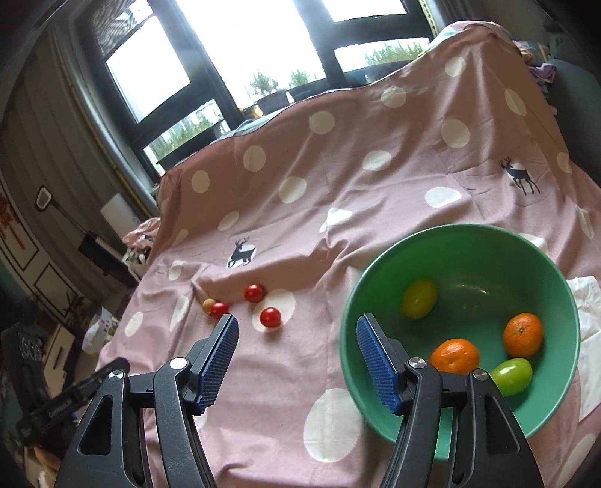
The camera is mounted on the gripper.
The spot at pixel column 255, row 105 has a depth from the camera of 1093 mm.
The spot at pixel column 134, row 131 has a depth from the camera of 989 mm.
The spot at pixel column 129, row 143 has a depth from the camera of 1031 mm.
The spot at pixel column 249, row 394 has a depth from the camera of 230 mm.
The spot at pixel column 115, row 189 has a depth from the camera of 971 mm.
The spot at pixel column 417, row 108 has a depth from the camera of 404 mm.
